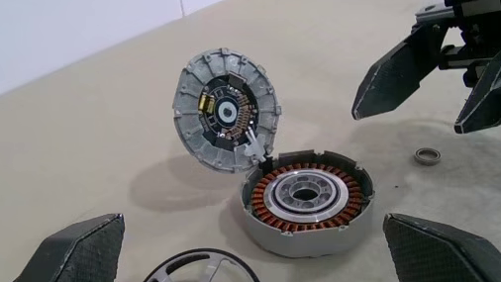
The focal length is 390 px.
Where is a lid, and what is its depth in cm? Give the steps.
Location: (227, 110)
Endpoints: (213, 169), (239, 54)
Apparent span = sqrt((239 - 213)^2 + (169 - 54)^2) = 118 px
True span ≈ 8.4 cm
Depth = focal length * true span / apparent span = 390 * 8.4 / 118 = 27.8 cm
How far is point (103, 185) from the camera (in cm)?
34.7
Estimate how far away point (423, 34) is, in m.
0.223
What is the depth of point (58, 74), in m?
0.587
